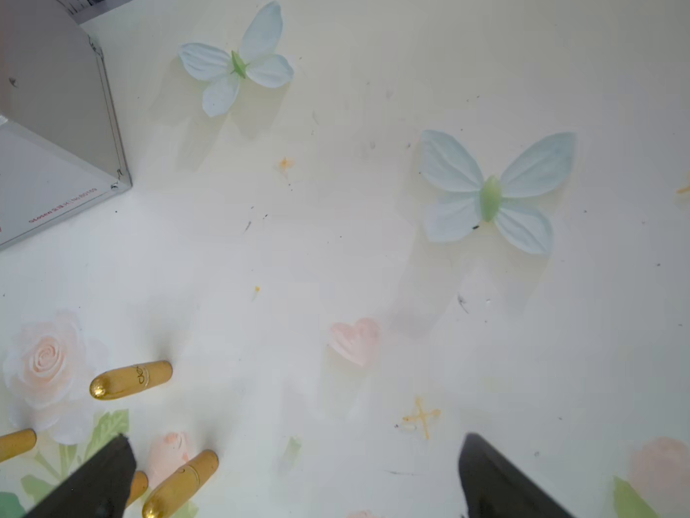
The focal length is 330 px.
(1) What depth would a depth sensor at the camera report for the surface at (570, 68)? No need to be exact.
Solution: Roughly 277 mm
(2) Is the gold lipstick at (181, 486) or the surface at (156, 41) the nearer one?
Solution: The gold lipstick at (181, 486)
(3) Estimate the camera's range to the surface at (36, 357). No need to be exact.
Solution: Roughly 268 mm
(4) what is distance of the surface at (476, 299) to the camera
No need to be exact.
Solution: Roughly 255 mm
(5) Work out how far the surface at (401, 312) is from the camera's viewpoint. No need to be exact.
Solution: Roughly 257 mm
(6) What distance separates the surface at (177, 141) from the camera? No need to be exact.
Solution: Roughly 290 mm
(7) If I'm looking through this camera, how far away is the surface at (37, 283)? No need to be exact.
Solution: Roughly 279 mm
